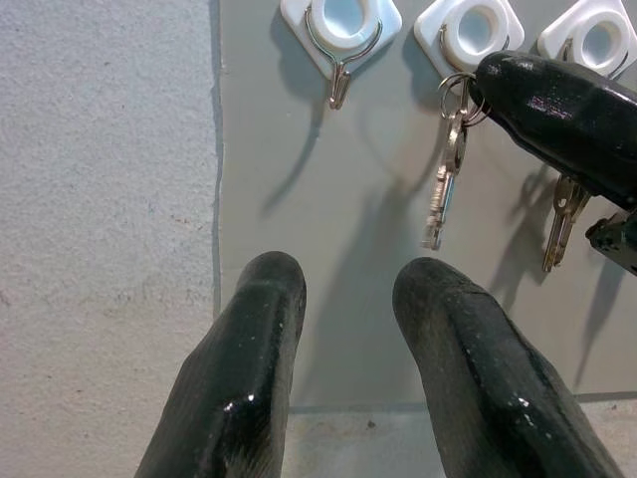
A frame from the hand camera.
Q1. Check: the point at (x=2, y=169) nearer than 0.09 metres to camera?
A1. no

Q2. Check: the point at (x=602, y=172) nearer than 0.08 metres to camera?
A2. no

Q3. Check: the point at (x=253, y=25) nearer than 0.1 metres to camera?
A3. no

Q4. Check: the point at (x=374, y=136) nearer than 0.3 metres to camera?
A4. yes

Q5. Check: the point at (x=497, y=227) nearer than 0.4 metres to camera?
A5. yes

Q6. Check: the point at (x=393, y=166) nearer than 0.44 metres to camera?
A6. yes

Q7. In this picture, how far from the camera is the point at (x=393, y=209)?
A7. 0.206 metres

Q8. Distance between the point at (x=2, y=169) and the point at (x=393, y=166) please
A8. 0.176 metres

